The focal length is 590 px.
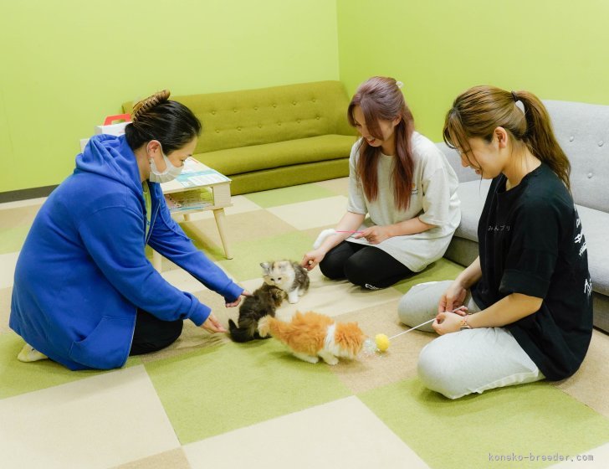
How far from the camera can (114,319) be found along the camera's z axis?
7.16ft

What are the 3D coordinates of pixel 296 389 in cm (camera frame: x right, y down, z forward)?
(-3, 54, 205)

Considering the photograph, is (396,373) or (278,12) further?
(278,12)

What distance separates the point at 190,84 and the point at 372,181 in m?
3.08

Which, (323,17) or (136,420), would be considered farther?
(323,17)

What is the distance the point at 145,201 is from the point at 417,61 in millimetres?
3139

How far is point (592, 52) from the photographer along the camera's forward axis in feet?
10.5

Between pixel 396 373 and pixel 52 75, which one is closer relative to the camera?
pixel 396 373

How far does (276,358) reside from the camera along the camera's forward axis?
2.27m

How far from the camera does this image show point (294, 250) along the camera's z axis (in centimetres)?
338

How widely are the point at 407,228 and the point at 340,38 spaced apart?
3498 millimetres

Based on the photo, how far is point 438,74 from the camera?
4469 millimetres

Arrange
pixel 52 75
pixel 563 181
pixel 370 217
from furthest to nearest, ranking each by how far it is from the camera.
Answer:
pixel 52 75 > pixel 370 217 > pixel 563 181

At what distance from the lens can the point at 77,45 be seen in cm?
484

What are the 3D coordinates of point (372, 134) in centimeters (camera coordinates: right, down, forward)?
(29, -43, 254)

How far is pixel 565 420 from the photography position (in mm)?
1811

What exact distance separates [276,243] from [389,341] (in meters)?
1.38

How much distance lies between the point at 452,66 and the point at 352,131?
4.16ft

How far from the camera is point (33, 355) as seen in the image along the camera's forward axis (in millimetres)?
2312

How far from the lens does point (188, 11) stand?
513cm

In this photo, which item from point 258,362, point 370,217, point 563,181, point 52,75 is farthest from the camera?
point 52,75

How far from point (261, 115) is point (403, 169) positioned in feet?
9.47

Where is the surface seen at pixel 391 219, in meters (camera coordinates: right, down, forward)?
(0.42, -0.07, 2.85)
